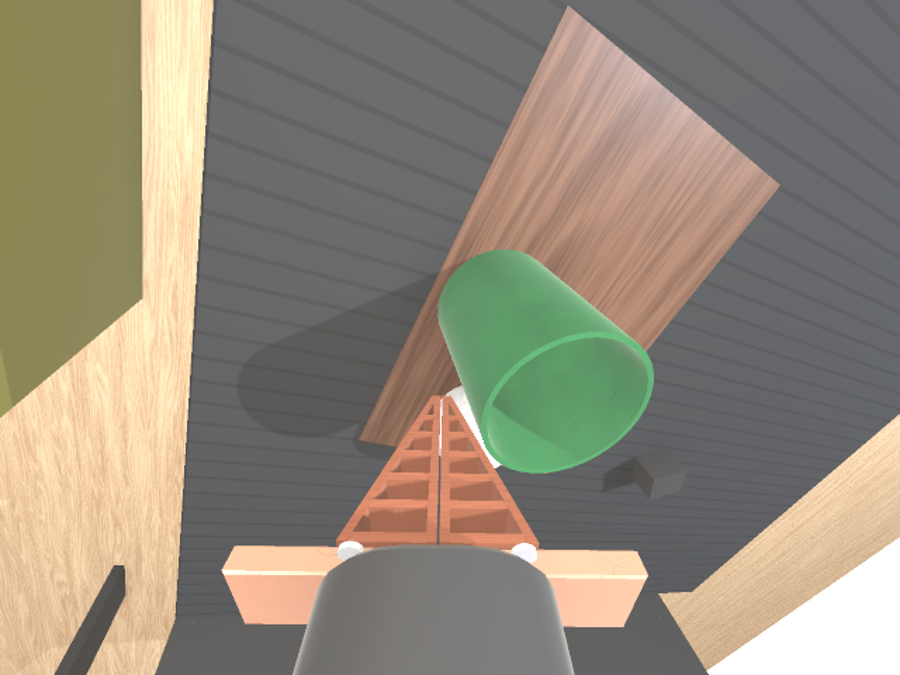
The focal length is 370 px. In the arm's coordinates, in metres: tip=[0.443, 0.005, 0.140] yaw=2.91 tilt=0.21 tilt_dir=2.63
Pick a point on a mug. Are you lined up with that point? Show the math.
Mug: at (558, 384)
Where the gripper would land: (406, 279)
Offset right in the image ≈ 0.093 m
Offset up in the image ≈ -0.055 m
Image right, in the arm's axes = (cos(yaw), sin(yaw)) = (cos(2.91), sin(2.91)) = (-0.973, 0.230)
Image up, in the arm's axes = (-sin(yaw), cos(yaw)) = (-0.230, -0.973)
Move = offset right × image right + offset up × image up = 0.093 × (-0.973, 0.230) + (-0.055) × (-0.230, -0.973) = (-0.078, 0.075) m
Goal = tip + move = (0.443, 0.005) + (-0.078, 0.075) = (0.365, 0.080) m
Distance to move = √((-0.078)² + 0.075²) = 0.108 m
Lined up (within 0.02 m)? 0.108 ≥ 0.02, so no
